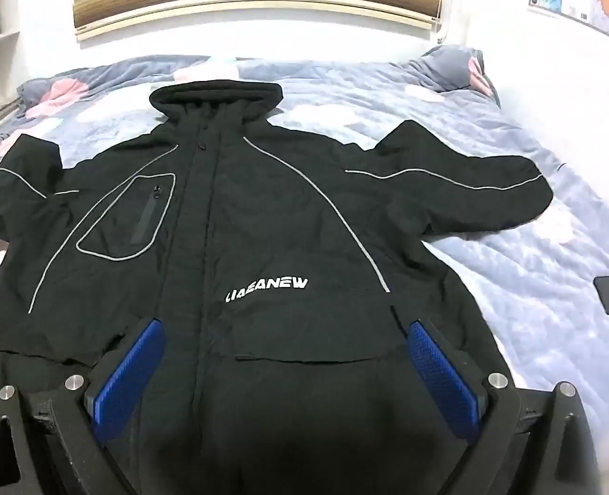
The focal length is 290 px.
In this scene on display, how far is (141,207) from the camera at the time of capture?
1.094 feet

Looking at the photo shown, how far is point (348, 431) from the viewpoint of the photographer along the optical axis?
0.167 meters

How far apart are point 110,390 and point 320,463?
0.483ft

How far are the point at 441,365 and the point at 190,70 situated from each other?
1.003 metres

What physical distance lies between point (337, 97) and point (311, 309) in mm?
646

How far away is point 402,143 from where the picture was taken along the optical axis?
42.7cm

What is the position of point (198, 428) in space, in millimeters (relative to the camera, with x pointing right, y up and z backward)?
(-70, -125, -161)

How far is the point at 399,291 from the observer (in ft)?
0.851

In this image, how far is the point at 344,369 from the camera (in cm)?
20.6

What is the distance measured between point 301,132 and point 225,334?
1.282 feet

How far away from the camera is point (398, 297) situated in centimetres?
25.3

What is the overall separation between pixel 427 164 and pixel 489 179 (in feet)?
0.529

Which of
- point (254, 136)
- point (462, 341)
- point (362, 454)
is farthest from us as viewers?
point (254, 136)

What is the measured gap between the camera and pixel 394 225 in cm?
31.3

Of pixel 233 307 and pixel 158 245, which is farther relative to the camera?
pixel 158 245

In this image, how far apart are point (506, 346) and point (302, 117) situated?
57.1 cm

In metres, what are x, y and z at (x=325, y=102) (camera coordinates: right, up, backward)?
(0.057, 0.365, -0.668)

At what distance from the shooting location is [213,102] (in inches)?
21.79

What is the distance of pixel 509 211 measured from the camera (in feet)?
1.269

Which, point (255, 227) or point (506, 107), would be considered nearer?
point (255, 227)

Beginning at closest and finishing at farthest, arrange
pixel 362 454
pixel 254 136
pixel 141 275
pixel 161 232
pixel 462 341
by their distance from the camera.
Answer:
pixel 362 454 < pixel 462 341 < pixel 141 275 < pixel 161 232 < pixel 254 136

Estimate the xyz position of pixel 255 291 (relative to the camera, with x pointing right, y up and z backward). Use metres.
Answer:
(-0.041, -0.037, -0.237)

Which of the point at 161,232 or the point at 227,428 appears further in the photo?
the point at 161,232
